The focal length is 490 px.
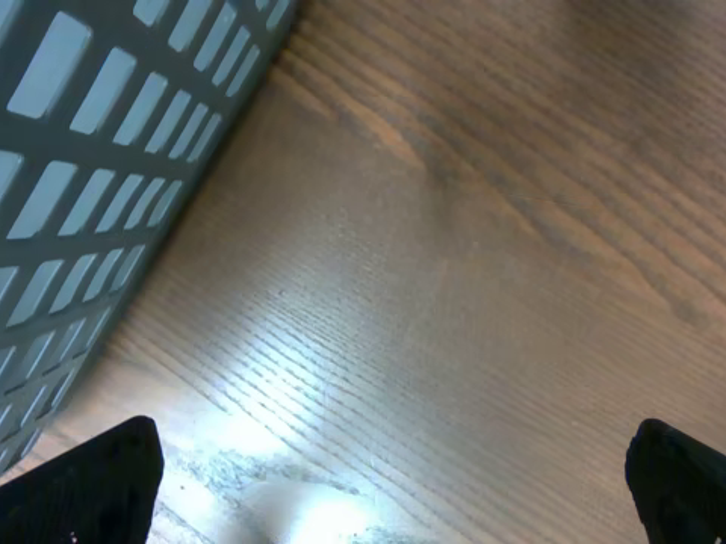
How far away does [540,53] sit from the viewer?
0.878ft

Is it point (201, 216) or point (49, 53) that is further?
point (201, 216)

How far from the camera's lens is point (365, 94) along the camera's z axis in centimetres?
27.8

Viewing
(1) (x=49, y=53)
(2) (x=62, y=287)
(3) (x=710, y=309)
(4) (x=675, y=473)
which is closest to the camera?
(4) (x=675, y=473)

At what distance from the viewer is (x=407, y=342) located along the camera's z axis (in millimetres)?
285

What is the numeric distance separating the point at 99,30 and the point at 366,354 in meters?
0.206

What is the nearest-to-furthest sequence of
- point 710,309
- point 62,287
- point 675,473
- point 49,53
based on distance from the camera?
point 675,473
point 49,53
point 62,287
point 710,309

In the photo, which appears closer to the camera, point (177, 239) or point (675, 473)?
point (675, 473)

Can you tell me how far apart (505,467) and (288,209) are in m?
0.199

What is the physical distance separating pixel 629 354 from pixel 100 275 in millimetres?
278

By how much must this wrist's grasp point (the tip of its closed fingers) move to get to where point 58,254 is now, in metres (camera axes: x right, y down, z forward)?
(-0.109, -0.040, 0.078)

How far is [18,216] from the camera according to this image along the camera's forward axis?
0.464ft

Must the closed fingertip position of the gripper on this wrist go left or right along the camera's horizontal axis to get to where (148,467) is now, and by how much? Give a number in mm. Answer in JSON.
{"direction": "left", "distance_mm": 47}

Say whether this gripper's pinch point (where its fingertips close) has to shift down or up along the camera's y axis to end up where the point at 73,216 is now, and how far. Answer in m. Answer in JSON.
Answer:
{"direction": "up", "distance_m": 0.052}

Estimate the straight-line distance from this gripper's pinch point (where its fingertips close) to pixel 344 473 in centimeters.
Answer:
21.8

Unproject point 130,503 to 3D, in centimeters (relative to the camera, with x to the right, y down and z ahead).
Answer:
(-4.3, 4.3, 9.3)

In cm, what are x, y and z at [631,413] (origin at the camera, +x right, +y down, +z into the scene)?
(15.7, 8.3, 27.7)

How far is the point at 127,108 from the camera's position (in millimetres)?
158

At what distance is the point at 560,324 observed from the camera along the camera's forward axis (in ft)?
0.909

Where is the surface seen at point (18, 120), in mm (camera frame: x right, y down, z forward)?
(-81, -36, 120)

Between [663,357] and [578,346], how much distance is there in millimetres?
49

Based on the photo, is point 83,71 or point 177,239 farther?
point 177,239

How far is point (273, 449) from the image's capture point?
11.68 inches

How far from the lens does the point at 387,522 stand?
294mm

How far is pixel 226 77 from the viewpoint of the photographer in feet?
0.706

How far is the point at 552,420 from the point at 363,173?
0.595 ft
